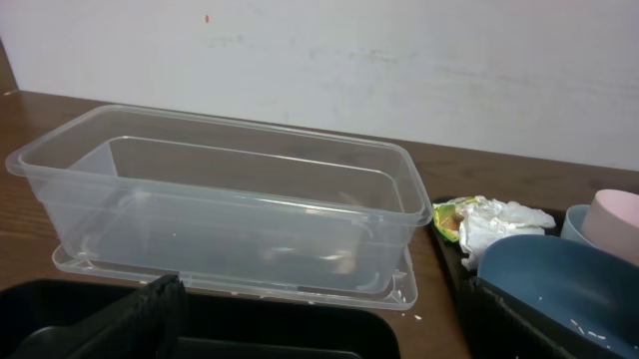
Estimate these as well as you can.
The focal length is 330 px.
Want the dark-blue bowl at 564,277 closer to the image centre? Push it from which side, right or left?
Right
Which side edge, left or right, would the pink cup at 611,220 leave the frame through if it took the longest horizontal path out?
Left
